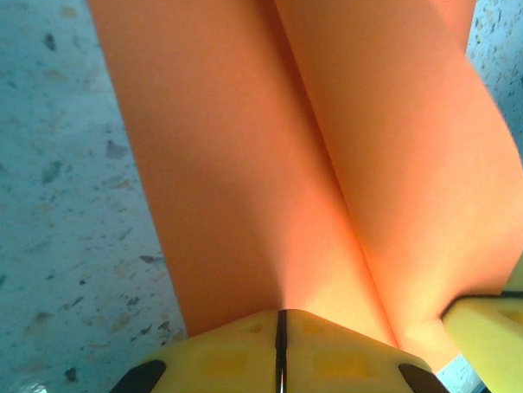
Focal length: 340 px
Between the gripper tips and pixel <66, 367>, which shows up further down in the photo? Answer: pixel <66, 367>
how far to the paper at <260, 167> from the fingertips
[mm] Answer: 47
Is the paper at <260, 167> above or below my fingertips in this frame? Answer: above
